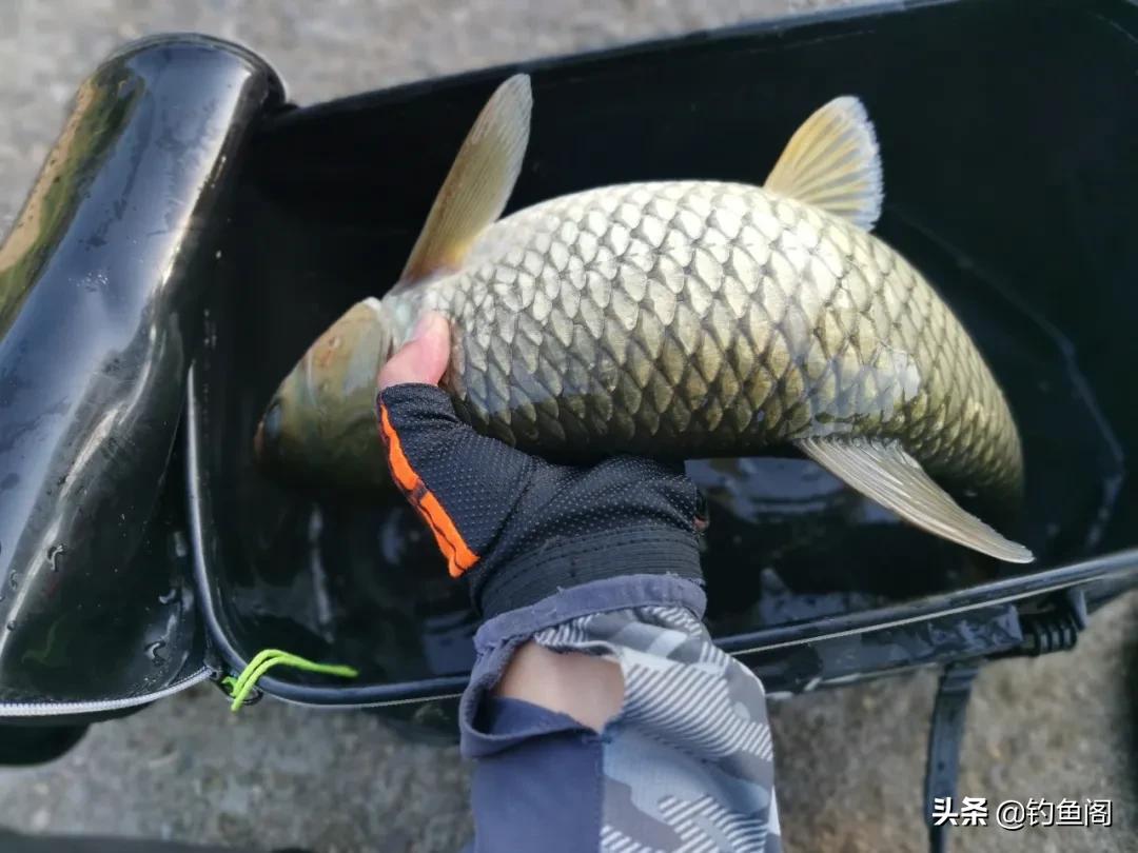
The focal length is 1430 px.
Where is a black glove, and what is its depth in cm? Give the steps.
Location: (532, 507)
Opposite edges: (387, 456), (699, 563)
Span in pixels = √((699 − 387)² + (563 − 456)²) = 330 px
Physical span ≈ 11.8 cm
Distance from the camera = focal length × physical span / span in pixels = 1430 × 11.8 / 330 = 51.1 cm
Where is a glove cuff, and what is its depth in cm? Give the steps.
Location: (584, 567)
Opposite edges: (470, 589), (695, 541)
Span in pixels = √((695 − 470)² + (589 − 541)²) = 230 px
Physical span ≈ 8.0 cm
Distance from the camera = focal length × physical span / span in pixels = 1430 × 8.0 / 230 = 49.7 cm
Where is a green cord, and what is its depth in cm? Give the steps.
Location: (268, 665)
Opposite edges: (221, 682), (354, 669)
Span in pixels = √((354 − 221)² + (682 − 669)²) = 134 px
Physical span ≈ 4.9 cm
Distance from the camera = focal length × physical span / span in pixels = 1430 × 4.9 / 134 = 52.3 cm
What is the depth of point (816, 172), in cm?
58.3
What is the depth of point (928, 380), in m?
0.55
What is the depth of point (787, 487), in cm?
70.0
